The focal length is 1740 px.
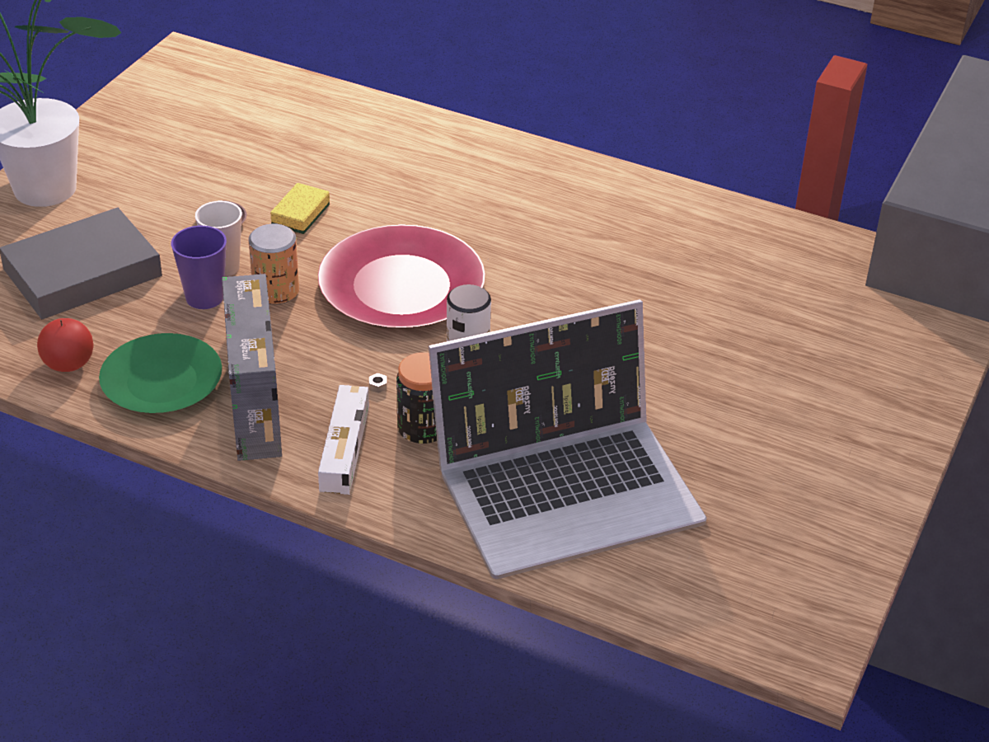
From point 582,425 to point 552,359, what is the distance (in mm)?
121

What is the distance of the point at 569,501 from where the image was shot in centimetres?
242.4

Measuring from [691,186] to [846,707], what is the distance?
1.133m

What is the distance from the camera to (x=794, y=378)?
2.653m

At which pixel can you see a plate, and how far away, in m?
(397, 274), 2.816 m

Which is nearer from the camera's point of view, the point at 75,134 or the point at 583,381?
the point at 583,381

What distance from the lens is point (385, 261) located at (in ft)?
9.324

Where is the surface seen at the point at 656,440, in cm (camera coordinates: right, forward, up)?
(23.5, 252.4, -10.1)

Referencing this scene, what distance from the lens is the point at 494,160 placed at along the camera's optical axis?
307.8cm

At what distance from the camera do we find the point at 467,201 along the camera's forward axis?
2982 millimetres

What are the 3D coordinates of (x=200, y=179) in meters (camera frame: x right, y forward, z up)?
(-0.509, 3.012, 0.332)

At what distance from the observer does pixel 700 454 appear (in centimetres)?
252.1

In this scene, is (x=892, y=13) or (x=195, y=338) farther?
(x=892, y=13)

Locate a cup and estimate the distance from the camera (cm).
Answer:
[200, 265], 267.3 cm

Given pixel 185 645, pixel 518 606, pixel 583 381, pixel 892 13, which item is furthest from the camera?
pixel 892 13

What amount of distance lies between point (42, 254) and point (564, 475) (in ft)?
3.070

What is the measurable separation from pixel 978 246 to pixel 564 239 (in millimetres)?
669

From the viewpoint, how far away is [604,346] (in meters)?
2.475

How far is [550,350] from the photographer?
2.447 meters
